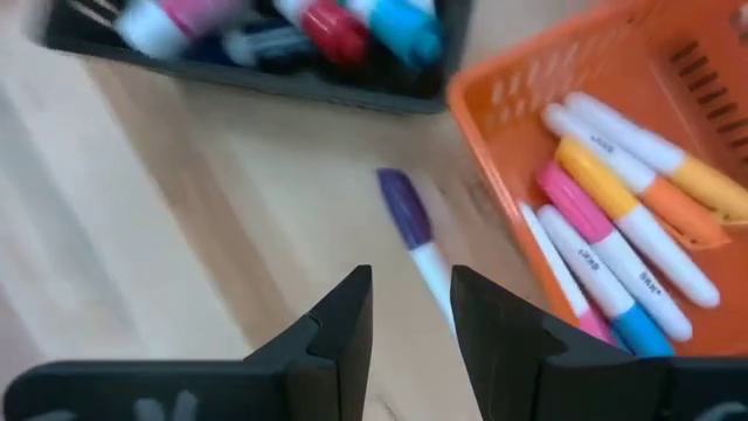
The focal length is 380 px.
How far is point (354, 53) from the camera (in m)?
0.14
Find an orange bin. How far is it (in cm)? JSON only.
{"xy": [652, 54], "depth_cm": 15.9}
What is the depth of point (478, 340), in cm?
8.3
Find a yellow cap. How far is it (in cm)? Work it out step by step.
Position in the image: (580, 163)
Edge pixels: (561, 141), (627, 212)
Span in pixels = sqrt((627 - 561)^2 + (212 - 141)^2) = 97 px
Actual span: about 3.8 cm
Depth = focal length * actual span / span in pixels = 380 * 3.8 / 97 = 14.9 cm
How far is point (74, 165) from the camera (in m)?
0.19
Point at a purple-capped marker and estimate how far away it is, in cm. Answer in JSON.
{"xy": [406, 208], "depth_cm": 16.4}
